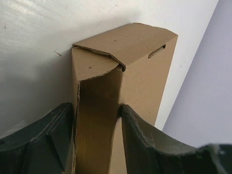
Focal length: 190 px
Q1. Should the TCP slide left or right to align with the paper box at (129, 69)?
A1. Right

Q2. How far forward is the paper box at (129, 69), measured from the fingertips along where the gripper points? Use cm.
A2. 0.9 cm

